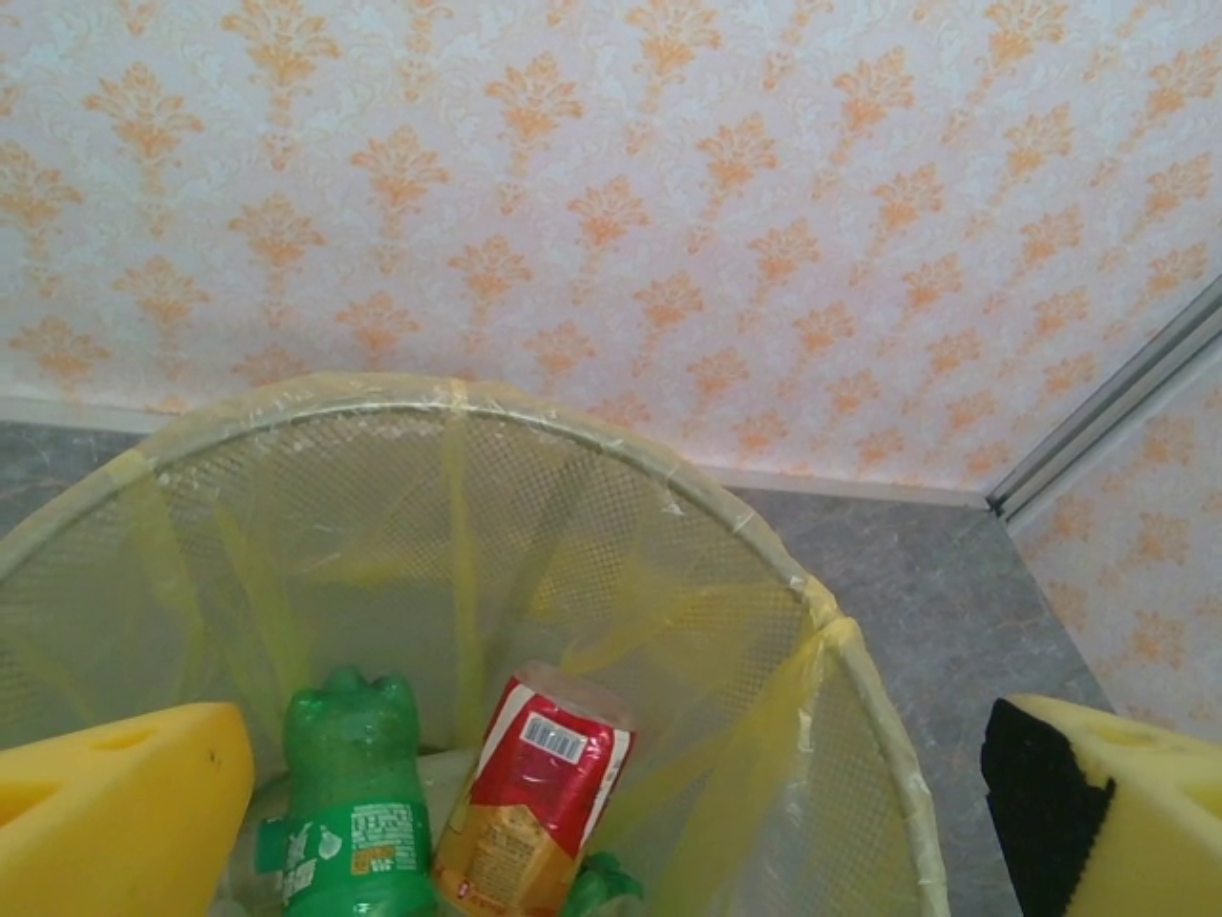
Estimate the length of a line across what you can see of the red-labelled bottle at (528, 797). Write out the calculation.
Actual size ≈ 5.3 cm
Endpoints: (475, 774), (595, 827)
Size in the image = sqrt((595 - 475)^2 + (827 - 774)^2) = 131 px
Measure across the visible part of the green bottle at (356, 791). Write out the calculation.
Actual size ≈ 5.6 cm
Endpoints: (291, 791), (422, 791)
Size in the image = 422 - 291 = 131 px
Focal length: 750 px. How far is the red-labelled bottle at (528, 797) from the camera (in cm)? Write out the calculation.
Distance from the camera = focal length * actual size / size in the image = 750 * 5.3 / 131 = 30.3 cm
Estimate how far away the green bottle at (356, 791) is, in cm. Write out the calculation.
Distance from the camera = focal length * actual size / size in the image = 750 * 5.6 / 131 = 32.1 cm
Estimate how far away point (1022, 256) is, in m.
0.611
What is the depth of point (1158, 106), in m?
0.526
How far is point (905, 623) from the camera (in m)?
0.661
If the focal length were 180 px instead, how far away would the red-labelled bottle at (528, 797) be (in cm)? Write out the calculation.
Distance from the camera = focal length * actual size / size in the image = 180 * 5.3 / 131 = 7.3 cm
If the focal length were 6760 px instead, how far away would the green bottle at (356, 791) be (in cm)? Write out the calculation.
Distance from the camera = focal length * actual size / size in the image = 6760 * 5.6 / 131 = 289.0 cm
